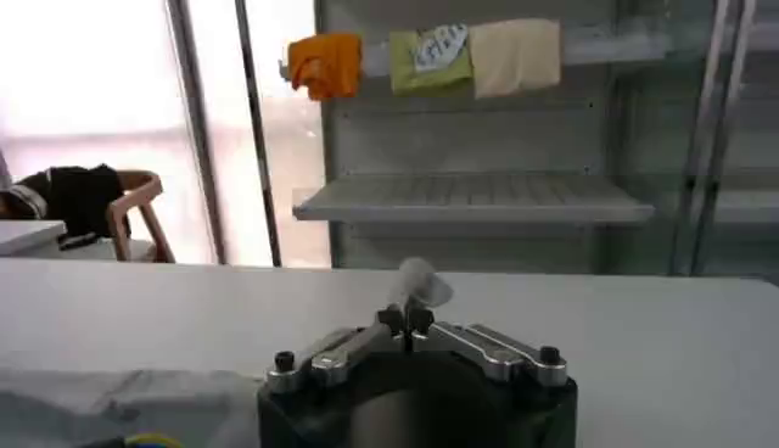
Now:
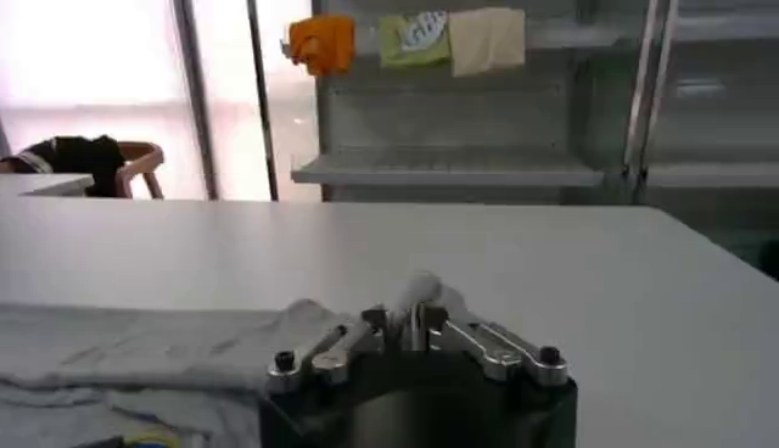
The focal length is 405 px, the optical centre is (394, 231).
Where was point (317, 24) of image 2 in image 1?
[318, 44]
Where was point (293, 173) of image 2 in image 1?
[296, 209]
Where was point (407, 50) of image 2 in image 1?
[421, 70]
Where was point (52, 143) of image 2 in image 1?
[47, 174]
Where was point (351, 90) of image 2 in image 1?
[359, 113]
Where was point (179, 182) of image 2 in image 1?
[181, 210]
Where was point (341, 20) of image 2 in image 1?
[346, 38]
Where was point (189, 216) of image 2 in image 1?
[150, 292]
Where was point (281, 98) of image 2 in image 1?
[286, 121]
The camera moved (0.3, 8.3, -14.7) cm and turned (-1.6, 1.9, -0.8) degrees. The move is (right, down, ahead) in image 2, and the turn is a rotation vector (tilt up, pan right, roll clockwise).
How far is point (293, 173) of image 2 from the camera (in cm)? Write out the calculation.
Match in image 1: (296, 209)
Lens distortion: small
With the camera's turn undone = (296, 209) rotated by (1.6, -1.9, 0.8) degrees = (282, 196)
Shift in y = 196 - 173 = 23 px
Pixels from centre = 196 - 231 = -35 px
Depth = (focal length * move down - pixels from centre * move ahead) / shift = (405 * 8.3 - (-35) * (-14.7)) / 23 = (3361.5 - 514.5) / 23 = 2847 / 23 = 123.8 cm
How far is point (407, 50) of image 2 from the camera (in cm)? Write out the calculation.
Match in image 1: (421, 70)
Lens distortion: small
With the camera's turn undone = (421, 70) rotated by (1.6, -1.9, 0.8) degrees = (410, 57)
Shift in y = 57 - 50 = 7 px, too small to triangulate
Depth by eye: about 107.0 cm
